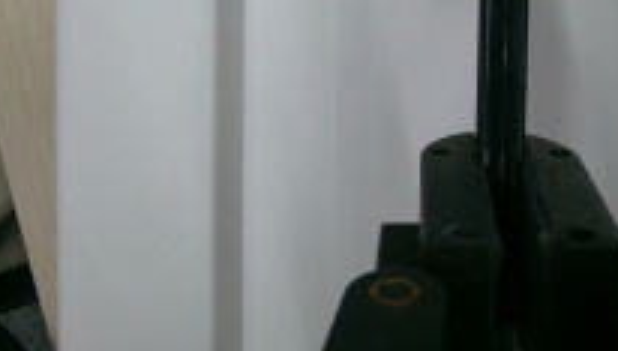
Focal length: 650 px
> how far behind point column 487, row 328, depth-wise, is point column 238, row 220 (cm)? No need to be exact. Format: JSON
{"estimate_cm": 10}
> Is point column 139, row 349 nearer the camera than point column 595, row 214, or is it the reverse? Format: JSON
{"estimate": "point column 595, row 214"}
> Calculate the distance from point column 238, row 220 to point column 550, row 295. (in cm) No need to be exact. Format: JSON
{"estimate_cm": 11}
